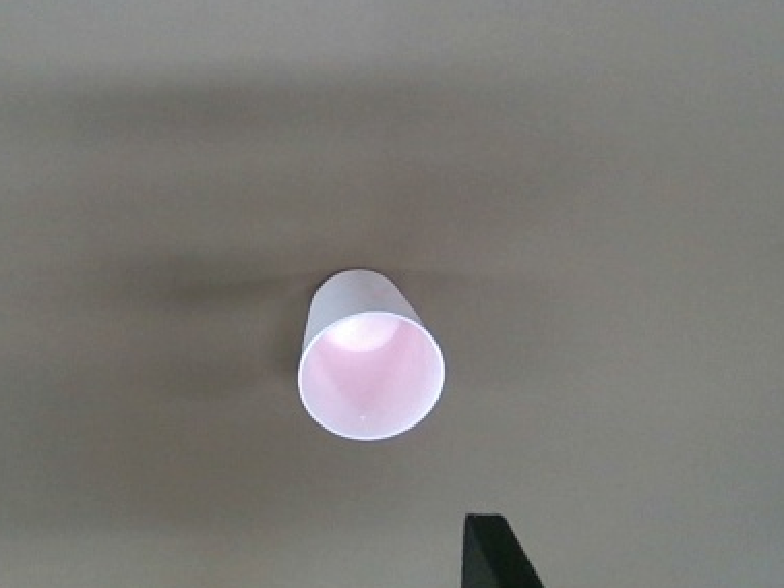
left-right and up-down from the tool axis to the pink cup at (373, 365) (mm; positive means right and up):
65, -47
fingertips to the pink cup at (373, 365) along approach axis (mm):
313
